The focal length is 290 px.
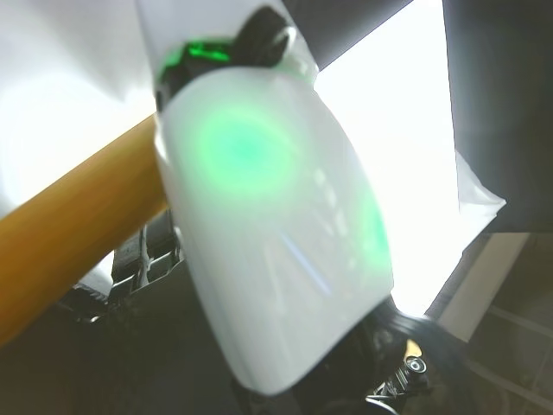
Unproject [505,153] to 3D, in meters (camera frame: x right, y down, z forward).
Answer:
(0.438, -0.160, 0.561)

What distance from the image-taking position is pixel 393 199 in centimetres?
48.2

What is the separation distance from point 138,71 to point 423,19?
0.354 metres

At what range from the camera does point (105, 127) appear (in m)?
0.223

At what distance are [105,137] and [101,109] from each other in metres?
0.021

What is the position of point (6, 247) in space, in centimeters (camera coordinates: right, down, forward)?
(-8.5, 0.5, 8.4)

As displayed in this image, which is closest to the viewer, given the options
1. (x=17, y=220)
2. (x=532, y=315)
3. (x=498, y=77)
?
(x=17, y=220)

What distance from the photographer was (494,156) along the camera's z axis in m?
0.569

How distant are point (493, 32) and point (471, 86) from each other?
76 millimetres

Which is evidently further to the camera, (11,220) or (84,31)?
(84,31)

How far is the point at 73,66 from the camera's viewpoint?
0.671 feet

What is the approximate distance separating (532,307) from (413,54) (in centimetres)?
226.7

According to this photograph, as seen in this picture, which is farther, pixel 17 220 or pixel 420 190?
pixel 420 190

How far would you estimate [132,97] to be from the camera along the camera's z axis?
22.6cm

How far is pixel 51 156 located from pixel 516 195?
843mm

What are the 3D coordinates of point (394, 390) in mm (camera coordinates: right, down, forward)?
(109, 162, 288)

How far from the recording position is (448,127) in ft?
1.604

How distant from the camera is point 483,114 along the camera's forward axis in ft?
1.634

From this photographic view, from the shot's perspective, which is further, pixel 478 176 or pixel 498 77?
pixel 478 176

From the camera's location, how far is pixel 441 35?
384mm

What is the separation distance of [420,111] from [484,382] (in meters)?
2.105

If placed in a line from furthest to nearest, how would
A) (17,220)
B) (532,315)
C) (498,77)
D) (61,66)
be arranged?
(532,315) > (498,77) > (61,66) > (17,220)

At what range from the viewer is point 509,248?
2022 millimetres
